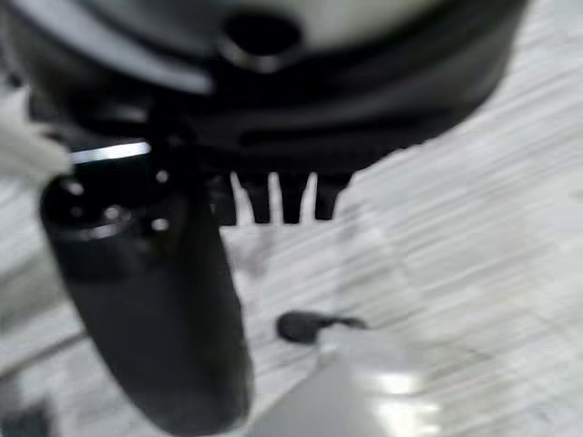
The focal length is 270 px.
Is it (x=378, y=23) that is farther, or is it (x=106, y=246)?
(x=106, y=246)

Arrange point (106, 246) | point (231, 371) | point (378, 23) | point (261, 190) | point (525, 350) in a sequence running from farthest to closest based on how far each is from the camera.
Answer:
1. point (525, 350)
2. point (261, 190)
3. point (231, 371)
4. point (106, 246)
5. point (378, 23)

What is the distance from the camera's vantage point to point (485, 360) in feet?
1.765

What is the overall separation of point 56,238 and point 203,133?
44 mm

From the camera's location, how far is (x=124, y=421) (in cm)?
59.5

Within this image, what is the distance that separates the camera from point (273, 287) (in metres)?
0.662

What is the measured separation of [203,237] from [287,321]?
1.866 ft

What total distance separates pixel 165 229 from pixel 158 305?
0.021 meters

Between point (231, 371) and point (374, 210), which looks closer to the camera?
point (231, 371)

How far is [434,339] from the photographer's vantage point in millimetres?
562

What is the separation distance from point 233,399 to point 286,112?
92 millimetres

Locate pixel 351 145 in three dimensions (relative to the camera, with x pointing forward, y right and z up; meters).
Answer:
(0.064, 0.014, 0.019)

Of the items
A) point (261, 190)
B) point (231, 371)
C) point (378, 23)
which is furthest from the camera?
point (261, 190)

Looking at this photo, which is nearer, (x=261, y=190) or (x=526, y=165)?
(x=261, y=190)

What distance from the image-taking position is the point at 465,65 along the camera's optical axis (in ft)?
0.163

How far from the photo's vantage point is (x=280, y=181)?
0.131 metres

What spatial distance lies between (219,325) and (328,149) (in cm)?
6.3

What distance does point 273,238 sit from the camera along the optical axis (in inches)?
26.87

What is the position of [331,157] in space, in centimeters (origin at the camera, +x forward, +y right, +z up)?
(7.1, 1.1, 1.8)

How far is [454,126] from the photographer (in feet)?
0.211

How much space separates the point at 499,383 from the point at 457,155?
47.3 centimetres

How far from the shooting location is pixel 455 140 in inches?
24.03

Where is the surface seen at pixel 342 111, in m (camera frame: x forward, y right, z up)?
(0.054, 0.010, 0.023)
